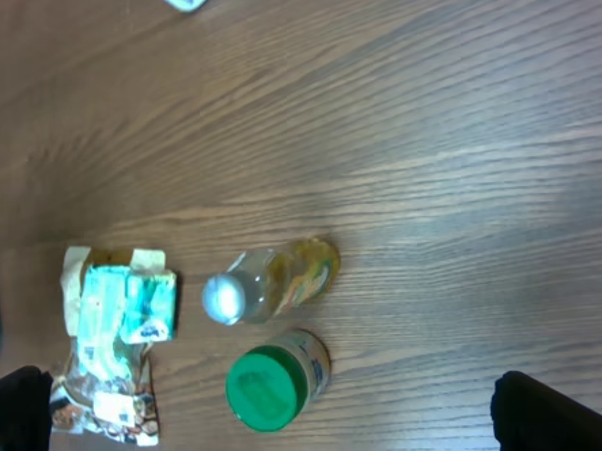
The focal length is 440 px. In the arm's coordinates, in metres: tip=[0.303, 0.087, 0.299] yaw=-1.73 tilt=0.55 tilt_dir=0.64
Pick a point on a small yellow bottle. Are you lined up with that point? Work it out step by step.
Small yellow bottle: pixel (281, 275)
Where the gripper would land: (430, 255)
Offset right in the picture ≈ -0.086 m
Offset up in the picture ≈ -0.007 m
Picture right, in the arm's axes = (cos(yaw), sin(yaw)) = (cos(-1.73), sin(-1.73)) = (-0.159, -0.987)
Picture up, in the arm's axes = (-sin(yaw), cos(yaw)) = (0.987, -0.159)
Move = offset right × picture right + offset up × picture up = -0.086 × (-0.159, -0.987) + (-0.007) × (0.987, -0.159) = (0.007, 0.086) m
New position = tip + move = (0.303, 0.087) + (0.007, 0.086) = (0.310, 0.173) m
Distance to move = √(0.007² + 0.086²) = 0.086 m
Lined up (within 0.02 m)? 0.086 ≥ 0.02, so no
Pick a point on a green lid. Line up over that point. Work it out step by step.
Green lid: pixel (267, 383)
Where the gripper would land: (430, 255)
Offset right in the picture ≈ -0.114 m
Offset up in the picture ≈ -0.101 m
Picture right, in the arm's axes = (cos(yaw), sin(yaw)) = (cos(-1.73), sin(-1.73)) = (-0.159, -0.987)
Picture up, in the arm's axes = (-sin(yaw), cos(yaw)) = (0.987, -0.159)
Move = offset right × picture right + offset up × picture up = -0.114 × (-0.159, -0.987) + (-0.101) × (0.987, -0.159) = (-0.082, 0.129) m
New position = tip + move = (0.303, 0.087) + (-0.082, 0.129) = (0.221, 0.216) m
Distance to move = √((-0.082)² + 0.129²) = 0.153 m
Lined up before the move (within 0.02 m)? 0.153 ≥ 0.02, so no
